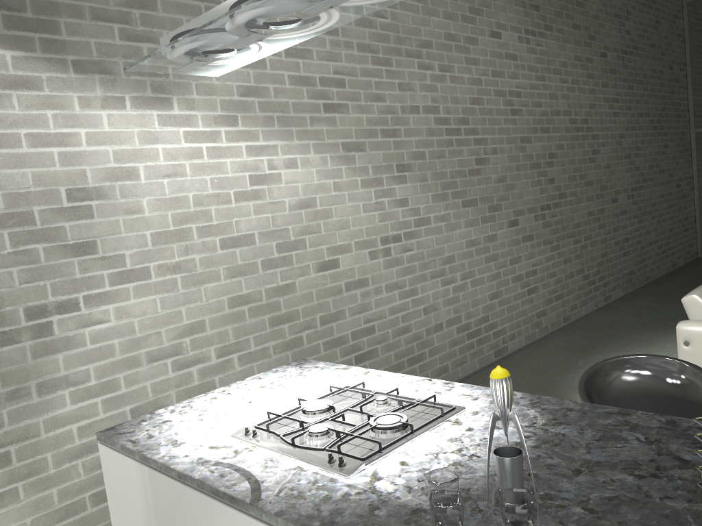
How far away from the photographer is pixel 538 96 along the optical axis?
616cm

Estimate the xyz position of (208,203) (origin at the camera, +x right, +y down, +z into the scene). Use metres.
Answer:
(-0.81, -0.34, 3.45)

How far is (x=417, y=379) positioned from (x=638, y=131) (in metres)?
7.26

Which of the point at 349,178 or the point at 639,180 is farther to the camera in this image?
the point at 639,180

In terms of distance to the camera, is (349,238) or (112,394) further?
(349,238)

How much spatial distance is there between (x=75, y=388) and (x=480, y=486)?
7.43ft

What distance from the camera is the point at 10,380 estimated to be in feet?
8.93

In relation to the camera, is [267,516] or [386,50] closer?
[267,516]

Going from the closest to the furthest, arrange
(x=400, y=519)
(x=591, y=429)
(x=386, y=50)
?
(x=400, y=519) → (x=591, y=429) → (x=386, y=50)

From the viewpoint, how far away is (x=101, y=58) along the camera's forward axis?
9.94 ft

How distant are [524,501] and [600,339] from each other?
5115 millimetres

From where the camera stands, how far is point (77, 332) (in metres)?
2.93

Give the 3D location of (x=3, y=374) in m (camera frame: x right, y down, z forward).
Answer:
(-1.55, 0.50, 2.70)

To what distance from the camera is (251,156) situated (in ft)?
12.0

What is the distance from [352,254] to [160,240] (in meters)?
1.44

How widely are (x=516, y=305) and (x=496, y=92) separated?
78.9 inches

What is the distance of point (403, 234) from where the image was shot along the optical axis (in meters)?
4.65

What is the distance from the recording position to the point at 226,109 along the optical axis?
354 cm

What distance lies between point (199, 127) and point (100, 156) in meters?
0.61

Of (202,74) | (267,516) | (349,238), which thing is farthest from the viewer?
(349,238)

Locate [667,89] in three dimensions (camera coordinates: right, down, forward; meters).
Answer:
(4.62, -2.54, 8.87)

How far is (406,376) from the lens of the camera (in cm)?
218

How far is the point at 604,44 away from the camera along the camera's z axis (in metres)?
7.33
